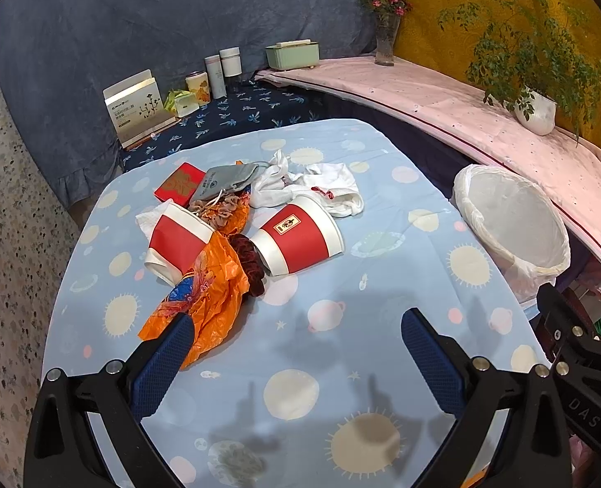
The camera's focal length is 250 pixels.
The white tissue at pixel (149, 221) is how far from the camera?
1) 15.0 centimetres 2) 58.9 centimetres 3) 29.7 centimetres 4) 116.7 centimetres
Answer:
3
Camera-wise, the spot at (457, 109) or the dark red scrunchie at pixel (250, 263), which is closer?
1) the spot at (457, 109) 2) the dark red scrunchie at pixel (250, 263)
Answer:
2
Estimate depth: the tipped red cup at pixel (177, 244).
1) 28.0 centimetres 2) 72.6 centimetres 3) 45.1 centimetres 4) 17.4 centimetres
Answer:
1
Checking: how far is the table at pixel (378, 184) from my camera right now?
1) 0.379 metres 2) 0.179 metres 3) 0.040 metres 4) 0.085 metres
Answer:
1
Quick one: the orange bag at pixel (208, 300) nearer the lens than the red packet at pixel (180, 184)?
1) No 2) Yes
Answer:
2
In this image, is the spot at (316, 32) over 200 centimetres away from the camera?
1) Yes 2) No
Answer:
2
